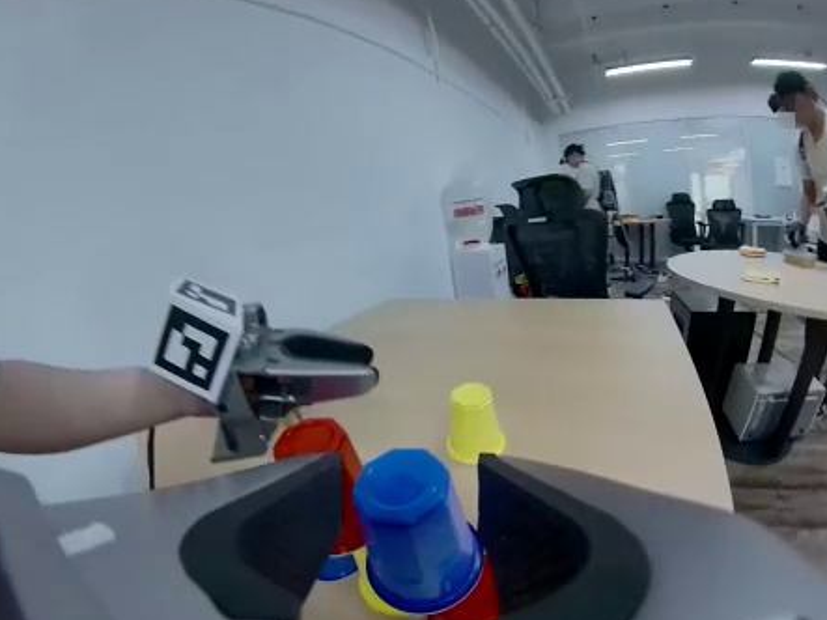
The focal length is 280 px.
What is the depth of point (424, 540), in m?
0.11
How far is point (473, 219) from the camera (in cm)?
172.8
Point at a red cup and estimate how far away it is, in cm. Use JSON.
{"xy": [316, 436], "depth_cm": 17.1}
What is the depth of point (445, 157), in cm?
179.7
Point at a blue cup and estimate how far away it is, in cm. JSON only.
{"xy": [422, 549], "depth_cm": 11.5}
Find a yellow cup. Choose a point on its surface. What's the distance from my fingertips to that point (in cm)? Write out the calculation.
Where the fingertips would meet: pixel (390, 447), depth ≈ 10.7 cm
Yellow cup: pixel (476, 434), depth ≈ 30.0 cm
Forward = object depth - fingertip depth = 30.0 - 10.7 = 19.3 cm
Right of the fingertips ≈ 8.4 cm
Down from the fingertips ≈ 8.1 cm
Distance = √(forward² + right² + down²) = √(19.3² + 8.4² + 8.1²) = 22.6 cm
